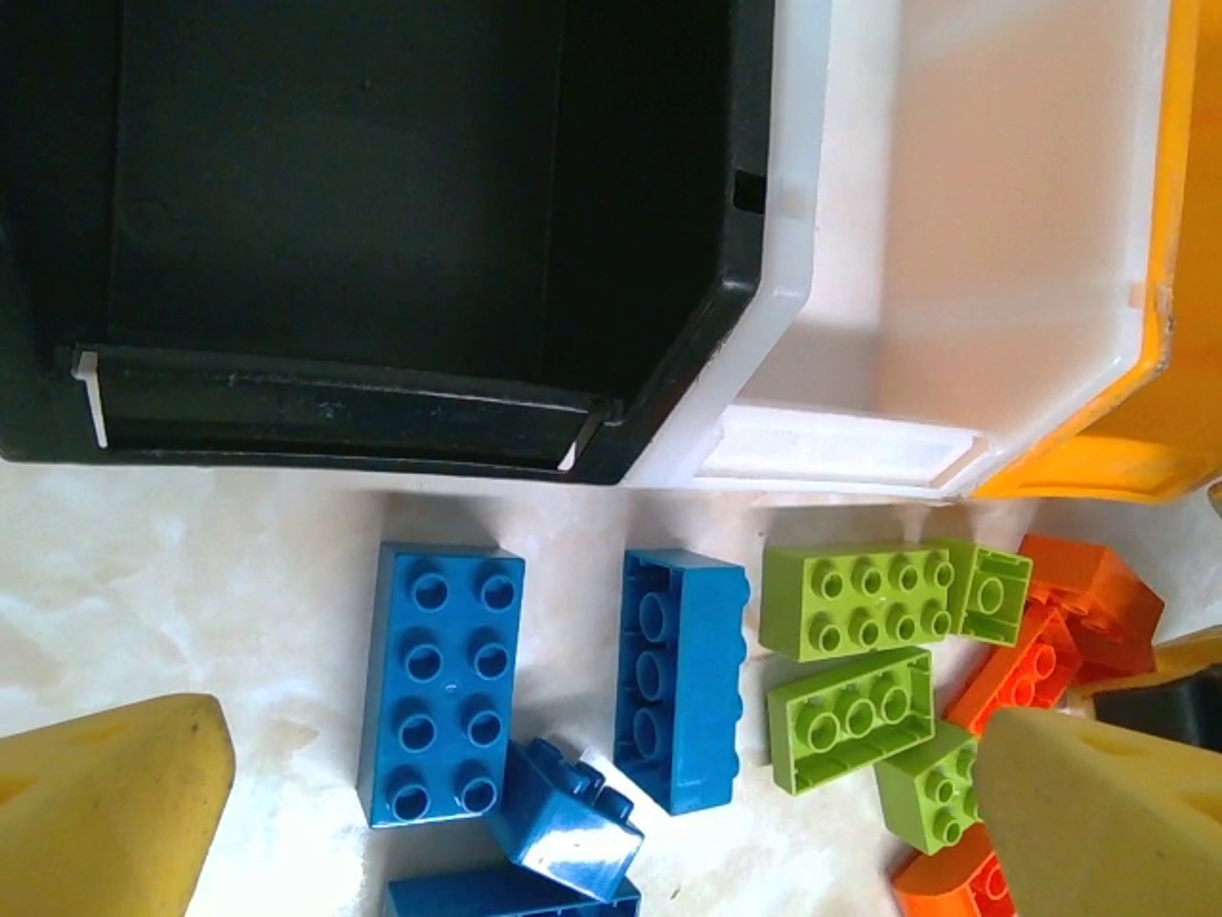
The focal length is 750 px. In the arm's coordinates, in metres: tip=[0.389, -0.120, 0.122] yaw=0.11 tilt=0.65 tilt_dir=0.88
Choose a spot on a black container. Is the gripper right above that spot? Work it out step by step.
Black container: at (344, 411)
Going straight down, the gripper lands at: (420, 608)
Error right in the picture ≈ -0.020 m
Error up in the picture ≈ 0.043 m
Picture right, in the arm's axes = (cos(yaw), sin(yaw)) = (cos(0.11), sin(0.11)) = (0.994, 0.110)
Picture up, in the arm's axes = (-sin(yaw), cos(yaw)) = (-0.110, 0.994)
Move = error right × picture right + error up × picture up = -0.020 × (0.994, 0.110) + 0.043 × (-0.110, 0.994) = (-0.025, 0.041) m
Goal = tip + move = (0.389, -0.120) + (-0.025, 0.041) = (0.364, -0.079) m
Distance to move = √((-0.025)² + 0.041²) = 0.048 m
Lined up (within 0.02 m)? 0.048 ≥ 0.02, so no
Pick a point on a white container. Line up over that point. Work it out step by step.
White container: at (841, 449)
Going straight down, the gripper lands at: (420, 608)
Error right in the picture ≈ 0.106 m
Error up in the picture ≈ 0.037 m
Picture right, in the arm's axes = (cos(yaw), sin(yaw)) = (cos(0.11), sin(0.11)) = (0.994, 0.110)
Picture up, in the arm's axes = (-sin(yaw), cos(yaw)) = (-0.110, 0.994)
Move = error right × picture right + error up × picture up = 0.106 × (0.994, 0.110) + 0.037 × (-0.110, 0.994) = (0.101, 0.048) m
Goal = tip + move = (0.389, -0.120) + (0.101, 0.048) = (0.490, -0.072) m
Distance to move = √(0.101² + 0.048²) = 0.112 m
Already lined up (within 0.02 m)? 0.112 ≥ 0.02, so no
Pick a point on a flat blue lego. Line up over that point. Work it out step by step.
Flat blue lego: at (443, 679)
Going straight down, the gripper lands at: (420, 608)
Error right in the picture ≈ 0.006 m
Error up in the picture ≈ -0.018 m
Picture right, in the arm's axes = (cos(yaw), sin(yaw)) = (cos(0.11), sin(0.11)) = (0.994, 0.110)
Picture up, in the arm's axes = (-sin(yaw), cos(yaw)) = (-0.110, 0.994)
Move = error right × picture right + error up × picture up = 0.006 × (0.994, 0.110) + (-0.018) × (-0.110, 0.994) = (0.008, -0.017) m
Goal = tip + move = (0.389, -0.120) + (0.008, -0.017) = (0.397, -0.137) m
Distance to move = √(0.008² + (-0.017)²) = 0.019 m
Already lined up (within 0.02 m)? 0.019 < 0.02, so yes
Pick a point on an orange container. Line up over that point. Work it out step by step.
Orange container: at (1127, 440)
Going straight down, the gripper lands at: (420, 608)
Error right in the picture ≈ 0.231 m
Error up in the picture ≈ 0.041 m
Picture right, in the arm's axes = (cos(yaw), sin(yaw)) = (cos(0.11), sin(0.11)) = (0.994, 0.110)
Picture up, in the arm's axes = (-sin(yaw), cos(yaw)) = (-0.110, 0.994)
Move = error right × picture right + error up × picture up = 0.231 × (0.994, 0.110) + 0.041 × (-0.110, 0.994) = (0.225, 0.066) m
Goal = tip + move = (0.389, -0.120) + (0.225, 0.066) = (0.614, -0.054) m
Distance to move = √(0.225² + 0.066²) = 0.234 m
Already lined up (within 0.02 m)? 0.234 ≥ 0.02, so no
